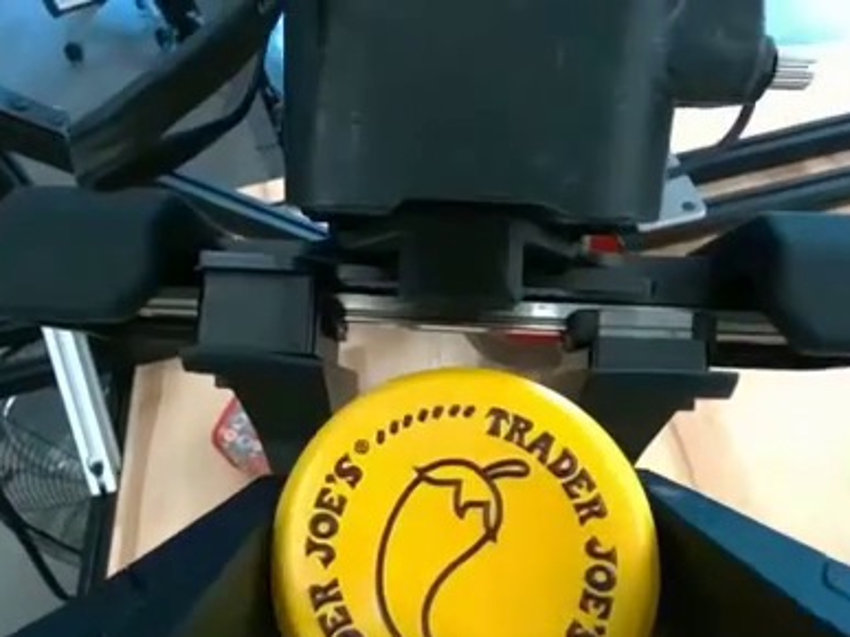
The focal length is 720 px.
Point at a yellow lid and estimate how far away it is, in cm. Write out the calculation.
Pixel: (466, 576)
Edge pixels: (273, 568), (657, 568)
Size in the image = 657 − 273 = 384 px
Actual size ≈ 4.6 cm
Depth = focal length × actual size ÷ size in the image = 720 × 4.6 ÷ 384 = 8.6 cm
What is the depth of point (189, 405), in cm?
53.3
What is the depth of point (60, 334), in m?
0.50
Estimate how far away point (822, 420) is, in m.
0.42
